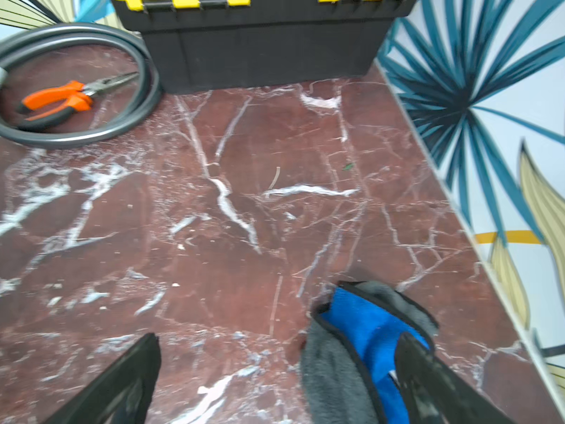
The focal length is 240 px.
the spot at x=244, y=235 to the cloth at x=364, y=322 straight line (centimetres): 15.8
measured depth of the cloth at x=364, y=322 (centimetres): 23.2
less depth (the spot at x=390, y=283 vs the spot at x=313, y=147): spot at x=390, y=283
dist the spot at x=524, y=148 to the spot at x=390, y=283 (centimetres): 22.1
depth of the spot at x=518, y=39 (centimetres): 27.8
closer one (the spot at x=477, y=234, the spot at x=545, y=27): spot at x=545, y=27
